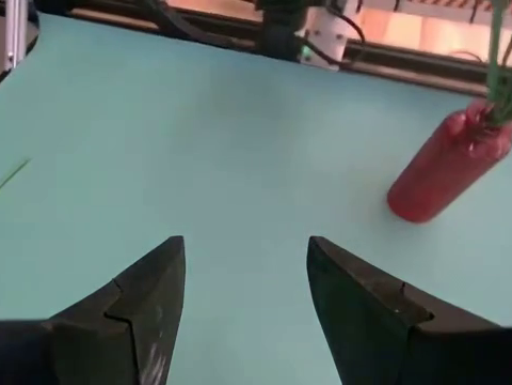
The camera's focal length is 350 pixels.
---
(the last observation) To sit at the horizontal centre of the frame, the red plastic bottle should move left.
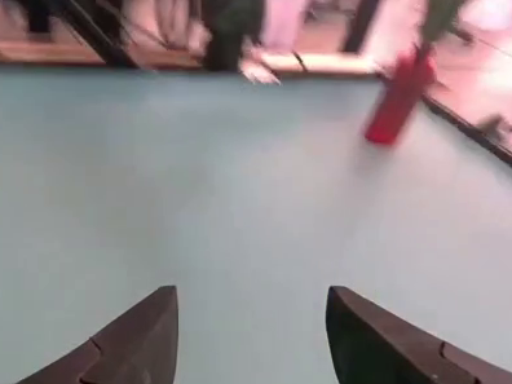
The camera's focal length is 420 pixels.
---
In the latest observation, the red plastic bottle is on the right.
